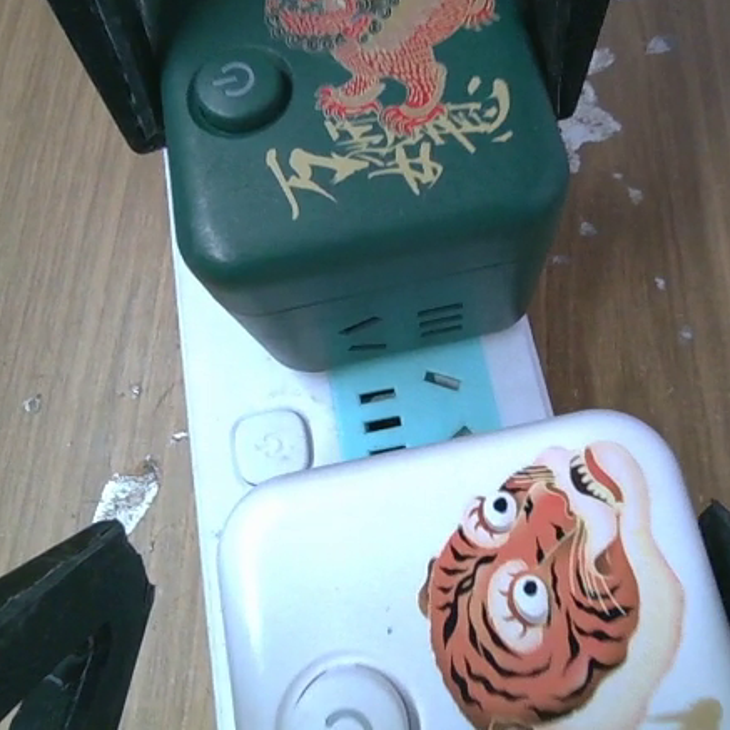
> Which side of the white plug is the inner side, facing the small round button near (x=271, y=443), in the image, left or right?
left
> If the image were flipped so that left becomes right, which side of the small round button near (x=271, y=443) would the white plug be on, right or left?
left
